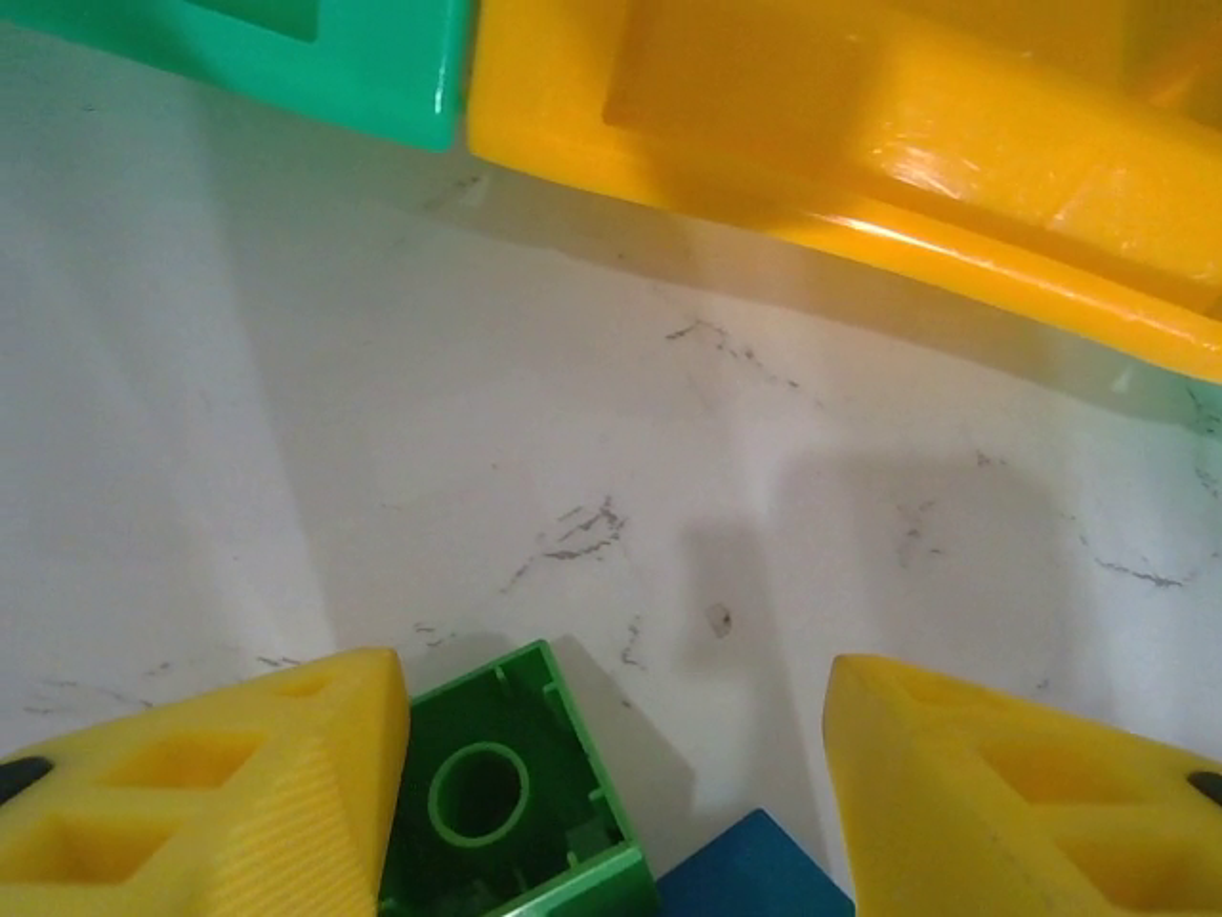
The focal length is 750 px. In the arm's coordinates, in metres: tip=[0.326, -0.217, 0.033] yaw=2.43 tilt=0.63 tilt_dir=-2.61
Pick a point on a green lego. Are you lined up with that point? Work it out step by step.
Green lego: pixel (566, 841)
Going straight down, the gripper lands at: (583, 654)
Offset right in the picture ≈ -0.007 m
Offset up in the picture ≈ -0.017 m
Picture right, in the arm's axes = (cos(yaw), sin(yaw)) = (cos(2.43), sin(2.43)) = (-0.757, 0.653)
Picture up, in the arm's axes = (-sin(yaw), cos(yaw)) = (-0.653, -0.757)
Move = offset right × picture right + offset up × picture up = -0.007 × (-0.757, 0.653) + (-0.017) × (-0.653, -0.757) = (0.016, 0.008) m
Goal = tip + move = (0.326, -0.217) + (0.016, 0.008) = (0.342, -0.209) m
Distance to move = √(0.016² + 0.008²) = 0.018 m
Lined up (within 0.02 m)? 0.018 < 0.02, so yes
